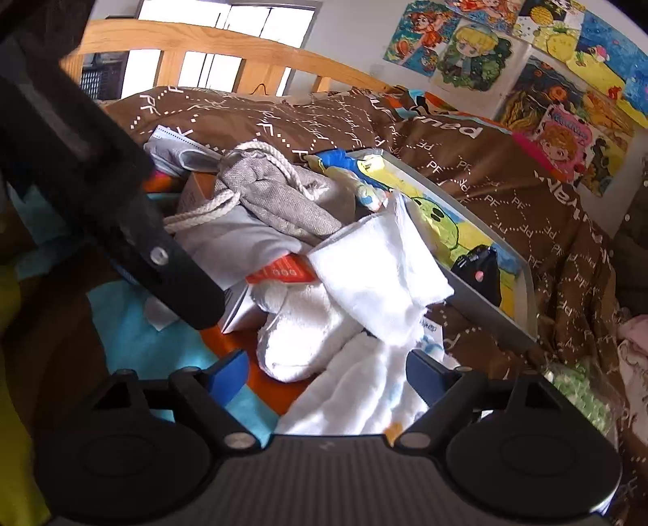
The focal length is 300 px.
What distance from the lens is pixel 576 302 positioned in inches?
15.14

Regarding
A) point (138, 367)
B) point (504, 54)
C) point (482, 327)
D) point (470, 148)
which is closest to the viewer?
point (138, 367)

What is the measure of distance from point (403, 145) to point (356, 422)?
1.963 ft

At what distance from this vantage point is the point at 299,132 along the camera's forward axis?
0.371m

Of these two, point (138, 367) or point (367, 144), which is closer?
point (138, 367)

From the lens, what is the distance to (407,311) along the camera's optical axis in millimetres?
209

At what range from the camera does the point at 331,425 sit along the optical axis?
0.143m

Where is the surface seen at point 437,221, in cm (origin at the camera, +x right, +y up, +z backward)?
(18.1, 10.0, -47.0)

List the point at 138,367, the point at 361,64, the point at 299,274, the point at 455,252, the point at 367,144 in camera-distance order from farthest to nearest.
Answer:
the point at 361,64, the point at 367,144, the point at 455,252, the point at 299,274, the point at 138,367

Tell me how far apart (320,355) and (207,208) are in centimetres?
11.5

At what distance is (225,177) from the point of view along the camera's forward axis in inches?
6.90

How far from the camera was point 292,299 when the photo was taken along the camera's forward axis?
0.551ft

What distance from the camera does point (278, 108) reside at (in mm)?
424

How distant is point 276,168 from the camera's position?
7.80 inches

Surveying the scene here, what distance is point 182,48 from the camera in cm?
35.0

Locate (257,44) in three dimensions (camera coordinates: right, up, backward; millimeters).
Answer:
(-143, 479, -456)

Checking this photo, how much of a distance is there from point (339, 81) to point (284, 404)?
0.859 m

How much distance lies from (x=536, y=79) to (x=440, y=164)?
0.771m

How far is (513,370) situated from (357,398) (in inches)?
8.25

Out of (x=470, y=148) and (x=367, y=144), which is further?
(x=470, y=148)

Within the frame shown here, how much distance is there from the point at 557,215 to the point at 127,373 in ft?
2.531

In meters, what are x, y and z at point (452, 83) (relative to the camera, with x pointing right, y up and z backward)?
(0.497, 0.788, -0.934)

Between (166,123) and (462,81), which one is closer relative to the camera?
(166,123)
